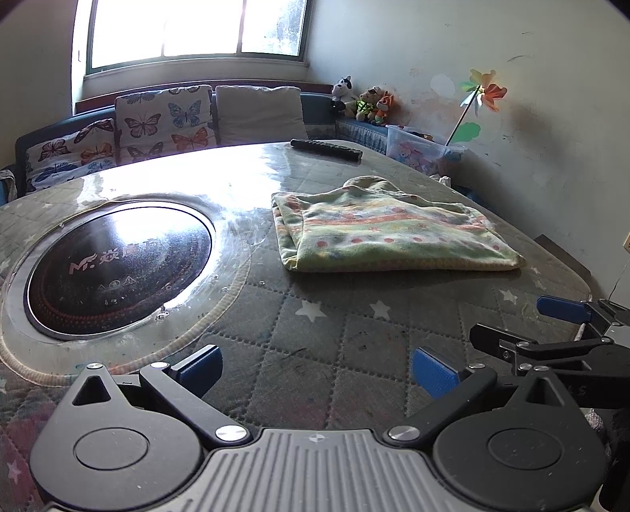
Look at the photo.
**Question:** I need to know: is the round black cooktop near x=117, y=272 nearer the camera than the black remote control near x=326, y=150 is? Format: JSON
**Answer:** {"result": true}

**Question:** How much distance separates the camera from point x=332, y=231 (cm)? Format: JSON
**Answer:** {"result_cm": 29.7}

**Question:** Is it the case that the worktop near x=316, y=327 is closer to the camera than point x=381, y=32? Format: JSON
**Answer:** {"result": true}

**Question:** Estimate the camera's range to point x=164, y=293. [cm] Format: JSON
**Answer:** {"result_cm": 23.3}

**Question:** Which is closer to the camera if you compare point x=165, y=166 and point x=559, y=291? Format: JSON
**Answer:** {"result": "point x=559, y=291"}

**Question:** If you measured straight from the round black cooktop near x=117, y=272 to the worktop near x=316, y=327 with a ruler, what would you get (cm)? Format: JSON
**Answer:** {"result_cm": 20.2}

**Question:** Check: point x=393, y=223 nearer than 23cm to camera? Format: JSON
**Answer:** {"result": false}

